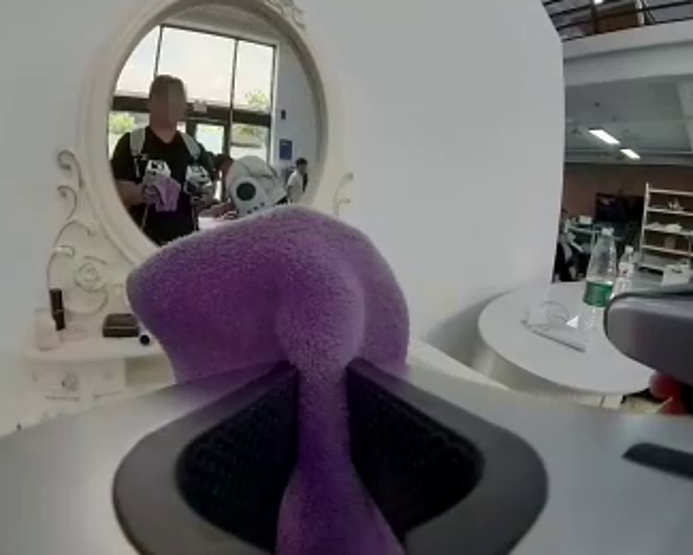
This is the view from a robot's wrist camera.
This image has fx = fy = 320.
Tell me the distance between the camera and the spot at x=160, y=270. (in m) 0.104 m.
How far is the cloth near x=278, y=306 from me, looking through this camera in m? Somewhere near 0.105 m.
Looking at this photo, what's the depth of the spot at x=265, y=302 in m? Roughly 0.105 m from the viewpoint.
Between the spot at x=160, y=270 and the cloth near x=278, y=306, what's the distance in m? The distance is about 0.044 m.
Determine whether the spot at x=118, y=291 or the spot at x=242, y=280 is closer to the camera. I'd say the spot at x=242, y=280.
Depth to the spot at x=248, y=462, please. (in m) About 0.080 m.
